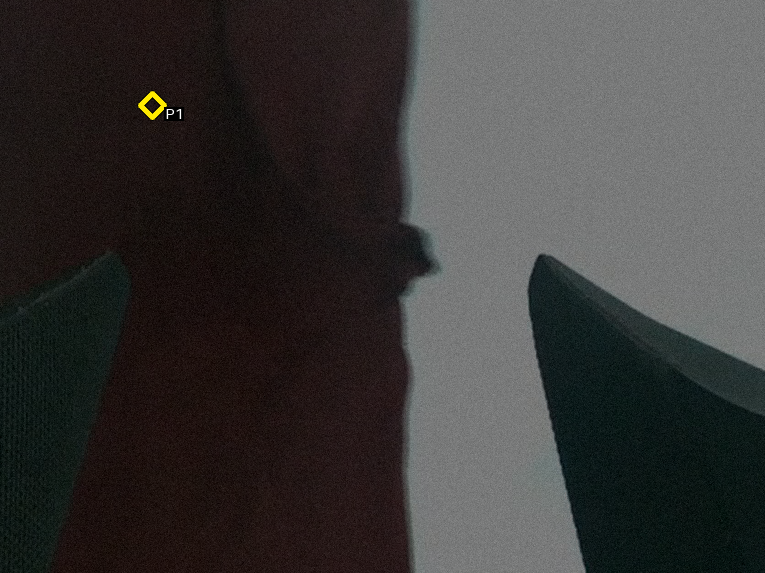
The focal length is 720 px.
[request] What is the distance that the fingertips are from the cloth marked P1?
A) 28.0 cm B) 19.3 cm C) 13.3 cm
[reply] C
